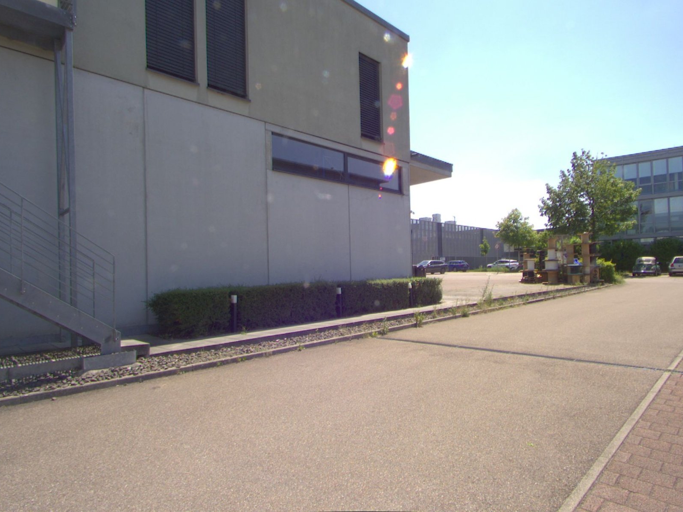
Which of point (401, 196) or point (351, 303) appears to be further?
point (401, 196)

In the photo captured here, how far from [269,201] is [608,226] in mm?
32902

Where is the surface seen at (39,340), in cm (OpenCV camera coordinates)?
(-513, 139, 739)

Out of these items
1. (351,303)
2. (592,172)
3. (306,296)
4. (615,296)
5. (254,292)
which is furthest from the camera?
(592,172)

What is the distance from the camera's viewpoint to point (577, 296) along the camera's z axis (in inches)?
685

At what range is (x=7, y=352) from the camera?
6.37 metres

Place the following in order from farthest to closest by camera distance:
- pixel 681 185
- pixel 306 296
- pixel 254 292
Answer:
pixel 681 185
pixel 306 296
pixel 254 292

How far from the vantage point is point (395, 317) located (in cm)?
1046

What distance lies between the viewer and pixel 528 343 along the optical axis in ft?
24.4

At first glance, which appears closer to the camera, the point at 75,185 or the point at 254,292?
the point at 75,185

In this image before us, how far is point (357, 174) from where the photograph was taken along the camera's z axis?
15459 millimetres

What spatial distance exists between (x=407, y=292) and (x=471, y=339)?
178 inches

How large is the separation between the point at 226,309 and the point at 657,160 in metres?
45.7

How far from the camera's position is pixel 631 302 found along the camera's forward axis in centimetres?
1411

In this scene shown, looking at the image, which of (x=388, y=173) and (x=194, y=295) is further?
(x=388, y=173)

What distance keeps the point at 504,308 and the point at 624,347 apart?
22.1 ft

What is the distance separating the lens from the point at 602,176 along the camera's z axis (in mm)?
34828

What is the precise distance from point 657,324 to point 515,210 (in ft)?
130

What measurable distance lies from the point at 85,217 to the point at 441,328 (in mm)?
7628

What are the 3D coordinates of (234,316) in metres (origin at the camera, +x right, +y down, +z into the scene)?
(-2.15, 1.18, 8.61)

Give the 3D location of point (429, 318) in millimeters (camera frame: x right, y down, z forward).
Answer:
(2333, 1583, 10896)

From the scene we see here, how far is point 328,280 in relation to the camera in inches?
412

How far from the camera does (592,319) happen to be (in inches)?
404
